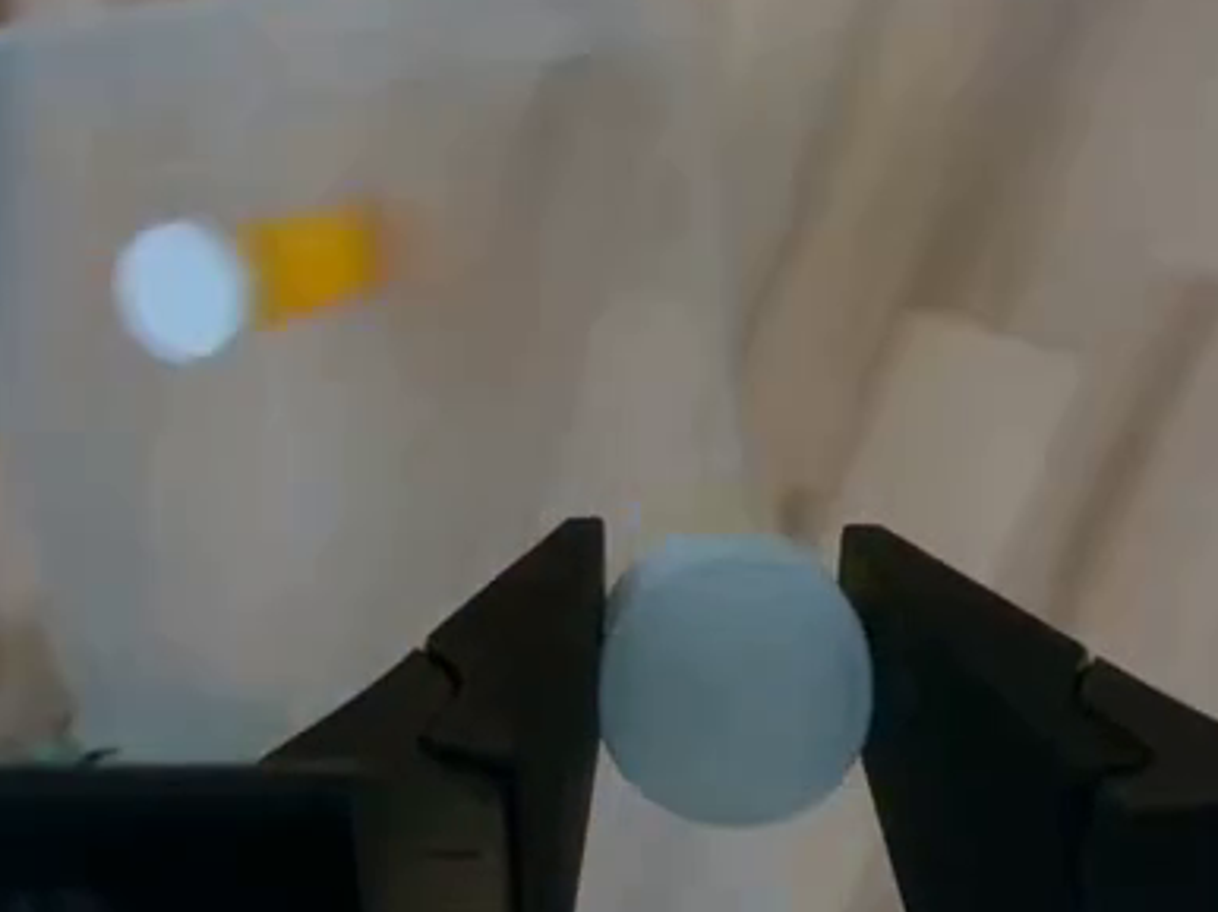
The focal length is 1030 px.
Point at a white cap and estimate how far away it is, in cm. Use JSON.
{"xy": [181, 272], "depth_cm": 19.3}
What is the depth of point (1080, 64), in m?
0.217
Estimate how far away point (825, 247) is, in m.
0.236
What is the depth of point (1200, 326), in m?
0.227
